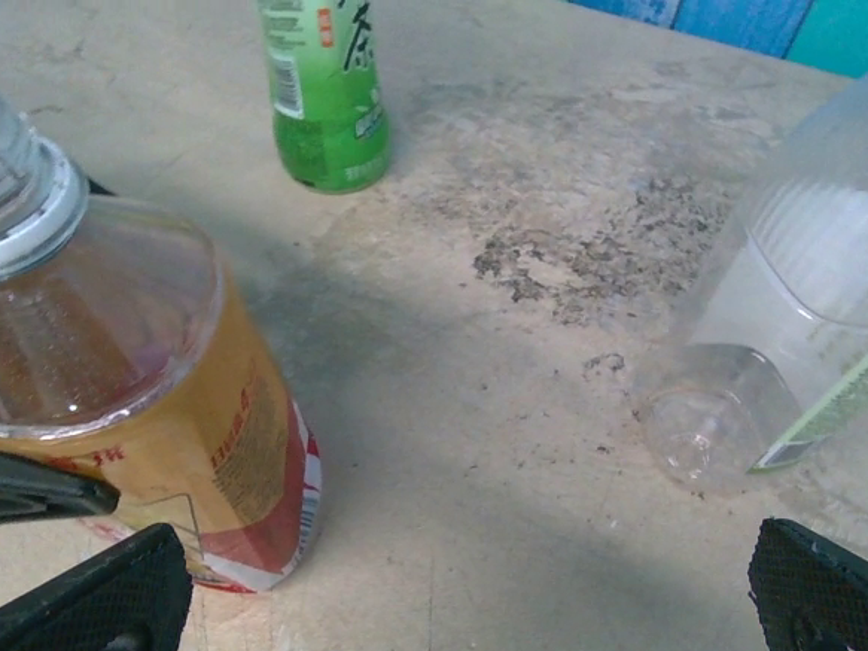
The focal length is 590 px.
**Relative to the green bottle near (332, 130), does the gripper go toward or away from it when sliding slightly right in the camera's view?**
Away from

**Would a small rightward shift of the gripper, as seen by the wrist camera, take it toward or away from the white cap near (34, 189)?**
Away from

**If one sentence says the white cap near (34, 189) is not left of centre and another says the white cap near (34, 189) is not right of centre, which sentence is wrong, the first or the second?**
The first

